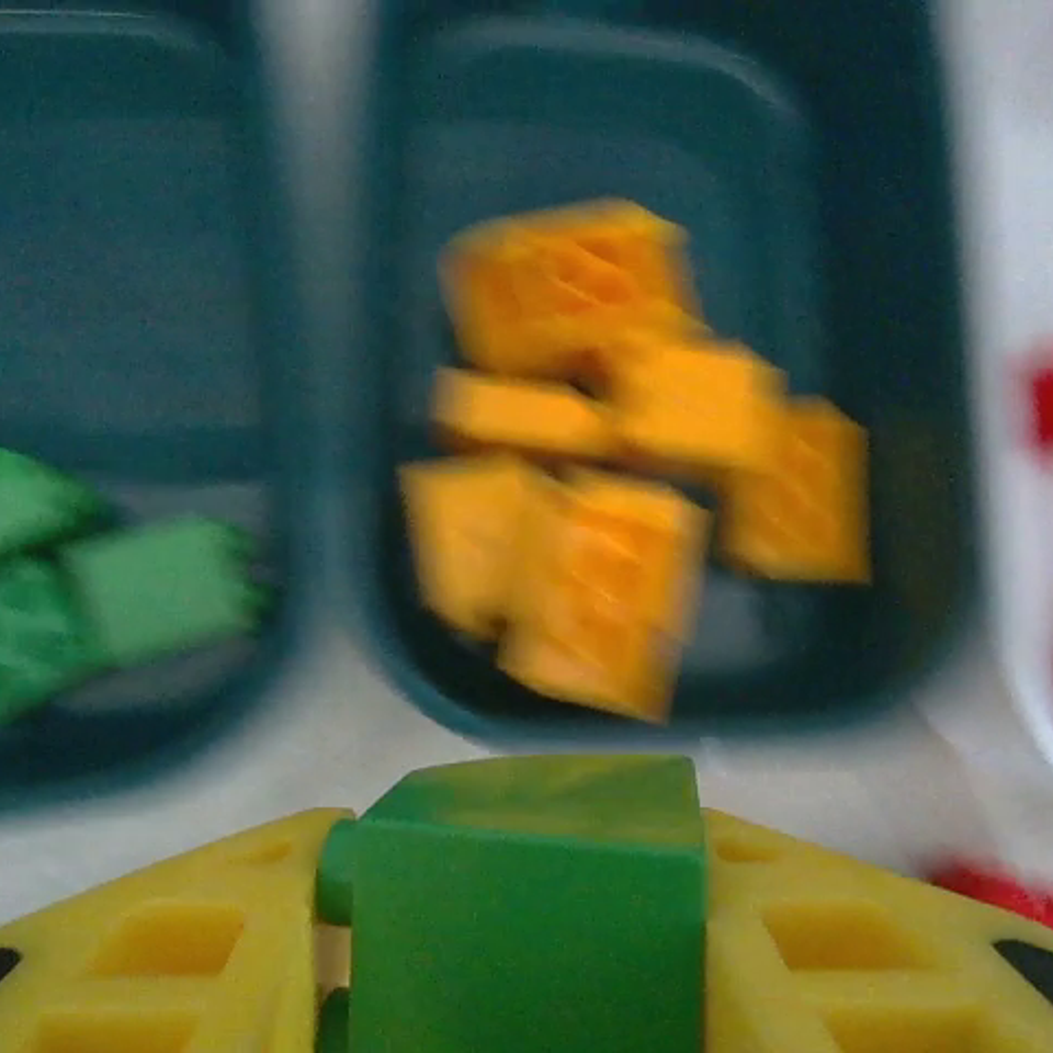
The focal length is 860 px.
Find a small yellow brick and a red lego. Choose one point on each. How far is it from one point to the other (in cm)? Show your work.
Small yellow brick: at (797, 516), depth ≈ 25.0 cm
Red lego: at (992, 878), depth ≈ 24.8 cm
Gap across the image ≈ 11.9 cm
Depth gap = 25.0 − 24.8 = 0.2 cm
Total distance = √(gap across the image² + depth gap²) = √(11.9² + 0.2²) = 11.9 cm
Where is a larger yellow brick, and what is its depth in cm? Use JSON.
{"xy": [547, 284], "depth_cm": 23.1}
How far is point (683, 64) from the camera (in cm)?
29.0
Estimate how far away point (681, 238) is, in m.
0.283
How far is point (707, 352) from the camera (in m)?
0.243
